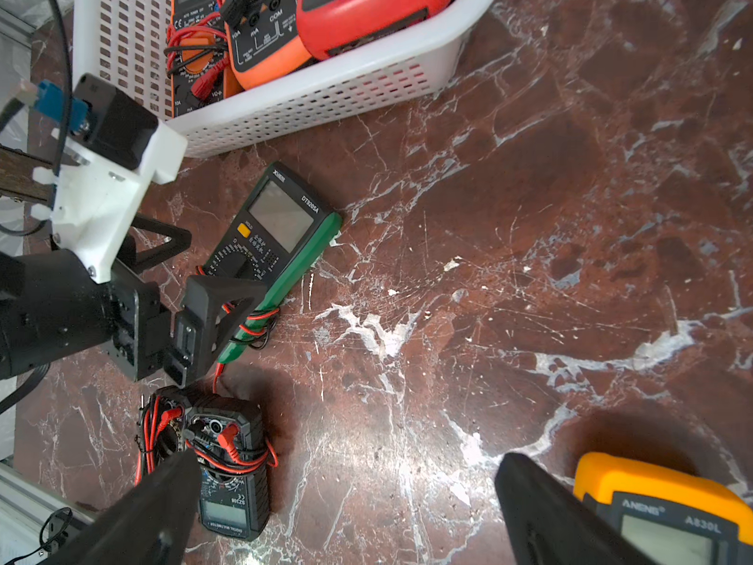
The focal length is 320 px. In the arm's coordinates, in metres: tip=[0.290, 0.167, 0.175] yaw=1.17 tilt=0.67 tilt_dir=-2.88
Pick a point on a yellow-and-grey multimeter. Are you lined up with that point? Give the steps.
Yellow-and-grey multimeter: pixel (677, 514)
Where the gripper would land if it went straight down: (441, 365)
Gap right in the image ≈ 0.123 m
Gap up in the image ≈ -0.054 m
Image right, in the arm's axes = (cos(yaw), sin(yaw)) = (cos(1.17), sin(1.17)) = (0.390, 0.921)
Image up, in the arm's axes = (-sin(yaw), cos(yaw)) = (-0.921, 0.390)
Move = gap right × image right + gap up × image up = 0.123 × (0.390, 0.921) + (-0.054) × (-0.921, 0.390) = (0.098, 0.092) m
New position = tip + move = (0.290, 0.167) + (0.098, 0.092) = (0.388, 0.259) m
Distance to move = √(0.098² + 0.092²) = 0.134 m
Lined up (within 0.02 m)? 0.134 ≥ 0.02, so no
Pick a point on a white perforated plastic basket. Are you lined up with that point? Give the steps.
White perforated plastic basket: pixel (320, 87)
Where the gripper would land if it went straight down: (441, 365)
Gap right in the image ≈ -0.049 m
Gap up in the image ≈ 0.159 m
Image right, in the arm's axes = (cos(yaw), sin(yaw)) = (cos(1.17), sin(1.17)) = (0.390, 0.921)
Image up, in the arm's axes = (-sin(yaw), cos(yaw)) = (-0.921, 0.390)
Move = gap right × image right + gap up × image up = -0.049 × (0.390, 0.921) + 0.159 × (-0.921, 0.390) = (-0.166, 0.017) m
New position = tip + move = (0.290, 0.167) + (-0.166, 0.017) = (0.124, 0.184) m
Distance to move = √((-0.166)² + 0.017²) = 0.167 m
Lined up (within 0.02 m)? 0.167 ≥ 0.02, so no
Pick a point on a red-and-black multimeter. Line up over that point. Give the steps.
Red-and-black multimeter: pixel (339, 24)
Where the gripper would land if it went straight down: (441, 365)
Gap right in the image ≈ -0.035 m
Gap up in the image ≈ 0.184 m
Image right, in the arm's axes = (cos(yaw), sin(yaw)) = (cos(1.17), sin(1.17)) = (0.390, 0.921)
Image up, in the arm's axes = (-sin(yaw), cos(yaw)) = (-0.921, 0.390)
Move = gap right × image right + gap up × image up = -0.035 × (0.390, 0.921) + 0.184 × (-0.921, 0.390) = (-0.183, 0.040) m
New position = tip + move = (0.290, 0.167) + (-0.183, 0.040) = (0.107, 0.207) m
Distance to move = √((-0.183)² + 0.040²) = 0.187 m
Lined up already (within 0.02 m)? 0.187 ≥ 0.02, so no
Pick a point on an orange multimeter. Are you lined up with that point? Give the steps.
Orange multimeter: pixel (269, 53)
Where the gripper would land if it went straight down: (441, 365)
Gap right in the image ≈ -0.100 m
Gap up in the image ≈ 0.206 m
Image right, in the arm's axes = (cos(yaw), sin(yaw)) = (cos(1.17), sin(1.17)) = (0.390, 0.921)
Image up, in the arm's axes = (-sin(yaw), cos(yaw)) = (-0.921, 0.390)
Move = gap right × image right + gap up × image up = -0.100 × (0.390, 0.921) + 0.206 × (-0.921, 0.390) = (-0.229, -0.012) m
New position = tip + move = (0.290, 0.167) + (-0.229, -0.012) = (0.061, 0.155) m
Distance to move = √((-0.229)² + (-0.012)²) = 0.229 m
Lined up (within 0.02 m)? 0.229 ≥ 0.02, so no
